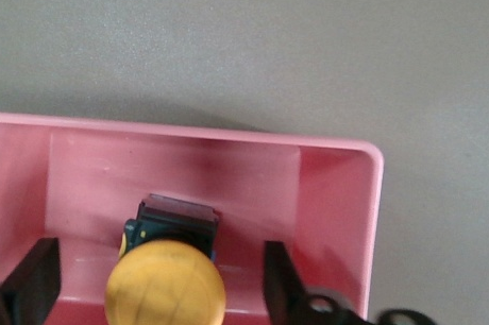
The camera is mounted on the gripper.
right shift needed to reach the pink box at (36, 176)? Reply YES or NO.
NO

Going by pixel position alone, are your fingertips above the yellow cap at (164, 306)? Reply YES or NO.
YES.

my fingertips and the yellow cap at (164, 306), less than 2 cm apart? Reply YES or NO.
NO

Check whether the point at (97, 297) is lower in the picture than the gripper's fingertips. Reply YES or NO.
YES.

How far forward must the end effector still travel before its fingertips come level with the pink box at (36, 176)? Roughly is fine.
The gripper's remaining advance to be level with the pink box at (36, 176) is 3 cm.

